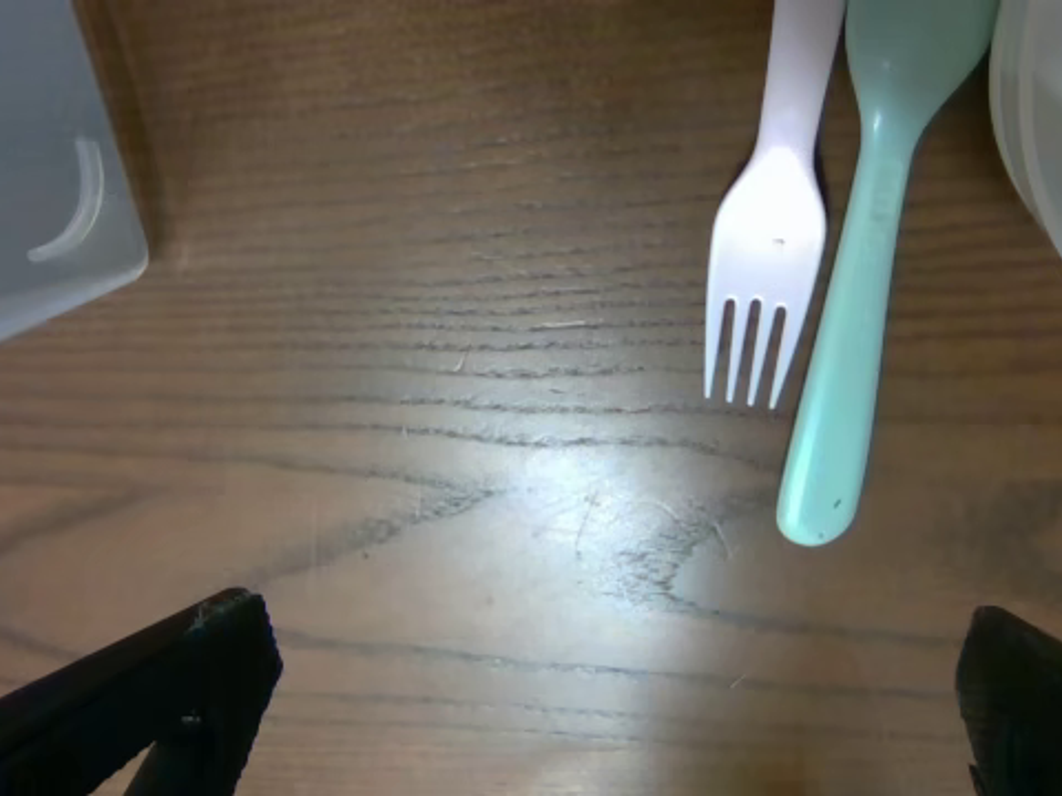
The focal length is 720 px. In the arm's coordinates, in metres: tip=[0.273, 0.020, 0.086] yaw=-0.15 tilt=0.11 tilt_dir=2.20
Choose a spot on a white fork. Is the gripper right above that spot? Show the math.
White fork: pixel (768, 233)
Going straight down, the gripper lands at: (637, 397)
Offset right in the picture: about 0.029 m
Offset up in the picture: about 0.044 m
Picture right, in the arm's axes = (cos(yaw), sin(yaw)) = (cos(-0.15), sin(-0.15)) = (0.989, -0.149)
Picture up, in the arm's axes = (-sin(yaw), cos(yaw)) = (0.149, 0.989)
Move = offset right * picture right + offset up * picture up = 0.029 * (0.989, -0.149) + 0.044 * (0.149, 0.989) = (0.035, 0.039) m
New position = tip + move = (0.273, 0.020) + (0.035, 0.039) = (0.308, 0.059) m
Distance to move = sqrt(0.035^2 + 0.039^2) = 0.052 m
Lined up (within 0.02 m)? 0.052 >= 0.02, so no
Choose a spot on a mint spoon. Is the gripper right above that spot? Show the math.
Mint spoon: pixel (914, 40)
Going straight down, the gripper lands at: (637, 397)
Offset right in the picture: about 0.056 m
Offset up in the picture: about 0.083 m
Picture right, in the arm's axes = (cos(yaw), sin(yaw)) = (cos(-0.15), sin(-0.15)) = (0.989, -0.149)
Picture up, in the arm's axes = (-sin(yaw), cos(yaw)) = (0.149, 0.989)
Move = offset right * picture right + offset up * picture up = 0.056 * (0.989, -0.149) + 0.083 * (0.149, 0.989) = (0.068, 0.074) m
New position = tip + move = (0.273, 0.020) + (0.068, 0.074) = (0.341, 0.094) m
Distance to move = sqrt(0.068^2 + 0.074^2) = 0.100 m
Lined up (within 0.02 m)? 0.100 >= 0.02, so no
